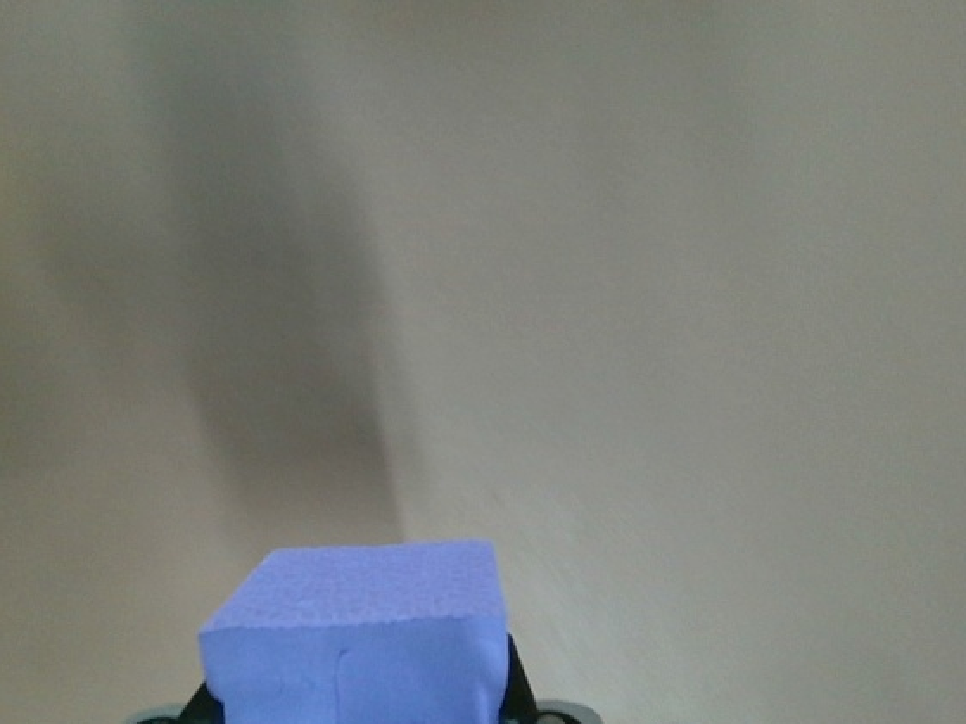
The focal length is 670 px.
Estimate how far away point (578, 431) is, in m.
0.300
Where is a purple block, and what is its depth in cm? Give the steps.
Location: (356, 660)
Endpoints: (209, 685), (505, 685)
Span in the image = 505 - 209 = 296 px
Actual span ≈ 5.5 cm
Depth = focal length · actual span / span in the image = 670 · 5.5 / 296 = 12.4 cm
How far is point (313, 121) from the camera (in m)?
0.298
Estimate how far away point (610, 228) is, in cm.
30.0
